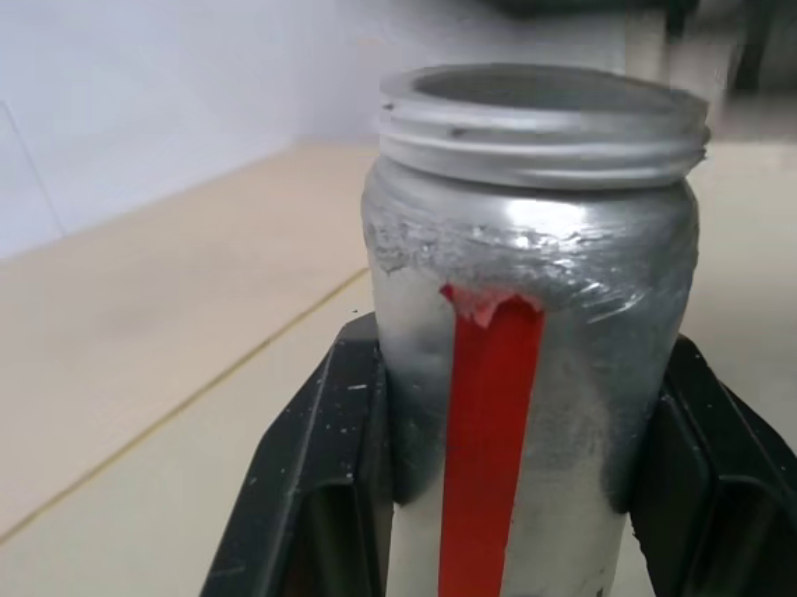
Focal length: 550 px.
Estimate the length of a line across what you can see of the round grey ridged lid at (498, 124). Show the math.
Actual span ≈ 3.6 cm
Edges: (381, 118), (708, 136)
Span in pixels = √((708 − 381)² + (136 − 118)²) = 327 px
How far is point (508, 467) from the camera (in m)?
0.066
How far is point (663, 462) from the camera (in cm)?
6.8
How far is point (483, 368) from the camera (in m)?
0.061
